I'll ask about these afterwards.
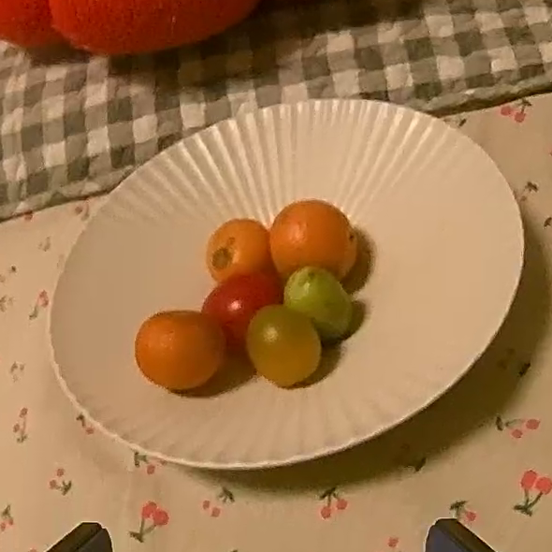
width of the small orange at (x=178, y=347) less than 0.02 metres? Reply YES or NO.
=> NO
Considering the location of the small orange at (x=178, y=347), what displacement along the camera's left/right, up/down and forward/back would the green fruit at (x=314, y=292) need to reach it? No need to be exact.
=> 0.05 metres to the left, 0.02 metres down and 0.01 metres back
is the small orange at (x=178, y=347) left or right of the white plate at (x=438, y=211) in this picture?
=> left
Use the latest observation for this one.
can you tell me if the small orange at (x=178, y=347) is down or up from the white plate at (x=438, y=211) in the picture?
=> down
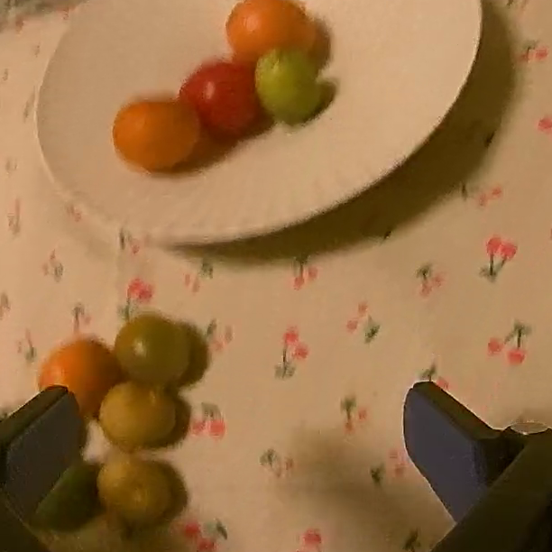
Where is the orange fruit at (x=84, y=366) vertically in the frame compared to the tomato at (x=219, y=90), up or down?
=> down
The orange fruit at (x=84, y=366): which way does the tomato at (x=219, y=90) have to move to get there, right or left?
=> left
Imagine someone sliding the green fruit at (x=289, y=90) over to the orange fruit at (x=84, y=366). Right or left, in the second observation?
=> left
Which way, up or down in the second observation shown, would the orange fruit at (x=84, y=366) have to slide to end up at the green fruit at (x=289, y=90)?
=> up
